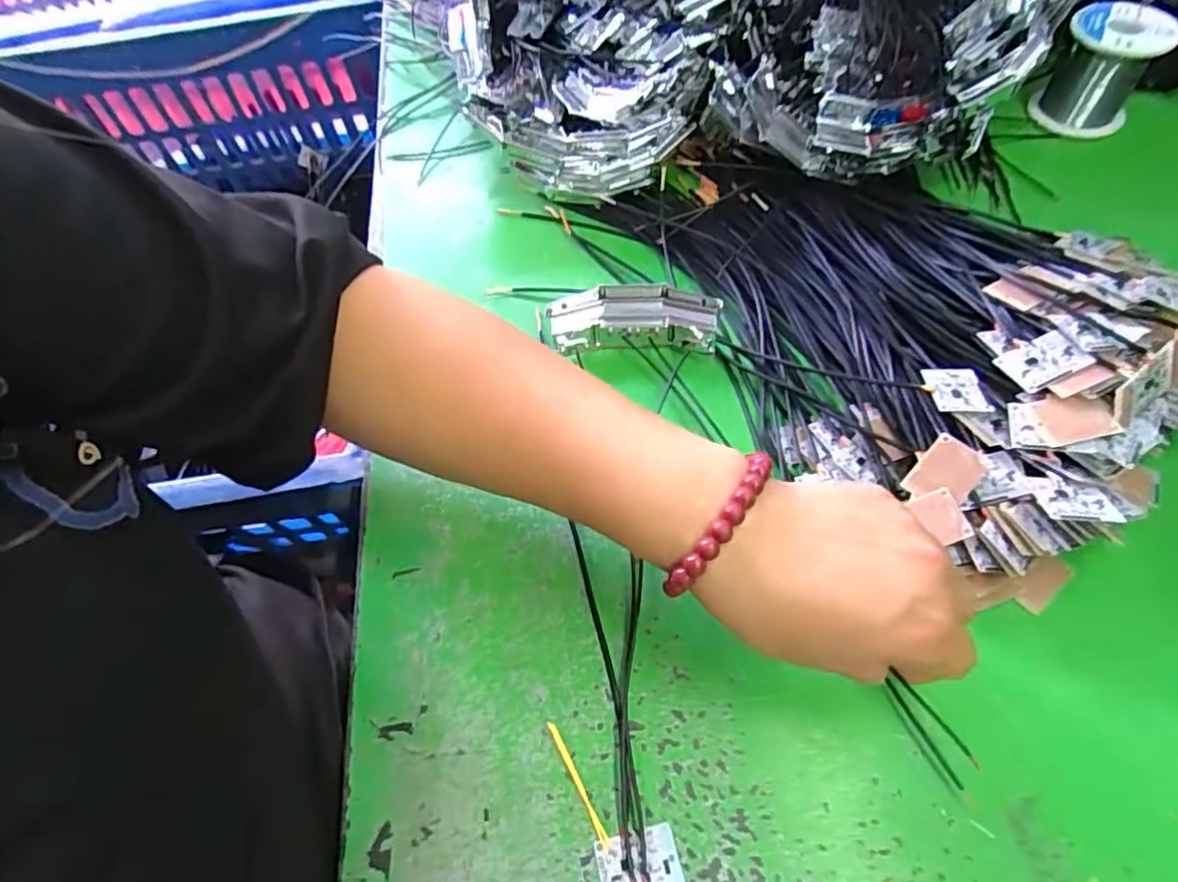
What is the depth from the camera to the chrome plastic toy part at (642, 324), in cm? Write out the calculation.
Edge pixels: (538, 318), (721, 313)
Real size parallel to the image plane ≈ 10.9 cm
Size in the image = √((721 - 538)² + (318 - 313)²) = 183 px
Focal length ≈ 630 px
Distance = focal length × real size / size in the image = 630 × 10.9 / 183 = 37.5 cm
